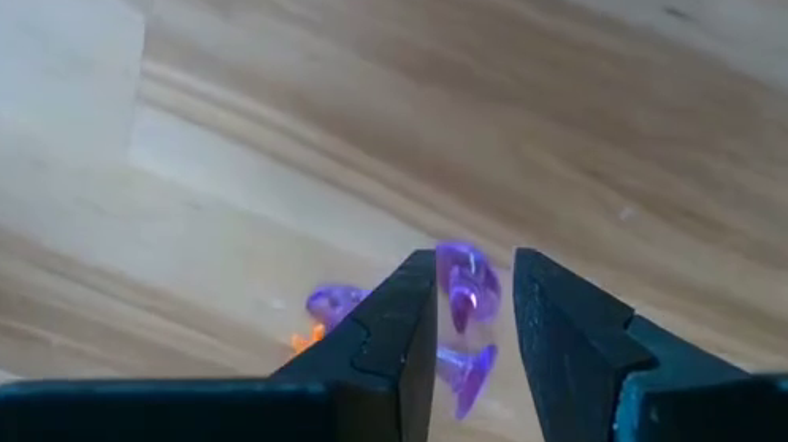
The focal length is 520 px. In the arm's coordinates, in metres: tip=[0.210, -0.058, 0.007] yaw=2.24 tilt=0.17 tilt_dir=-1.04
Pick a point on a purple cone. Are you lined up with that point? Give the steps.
Purple cone: at (466, 278)
Going straight down, the gripper lands at: (489, 230)
Gap right in the picture ≈ -0.006 m
Gap up in the picture ≈ -0.013 m
Picture right, in the arm's axes = (cos(yaw), sin(yaw)) = (cos(2.24), sin(2.24)) = (-0.620, 0.784)
Picture up, in the arm's axes = (-sin(yaw), cos(yaw)) = (-0.784, -0.620)
Move = gap right × picture right + gap up × picture up = -0.006 × (-0.620, 0.784) + (-0.013) × (-0.784, -0.620) = (0.014, 0.003) m
Goal = tip + move = (0.210, -0.058) + (0.014, 0.003) = (0.224, -0.055) m
Distance to move = √(0.014² + 0.003²) = 0.014 m
Lined up (within 0.02 m)? 0.014 < 0.02, so yes
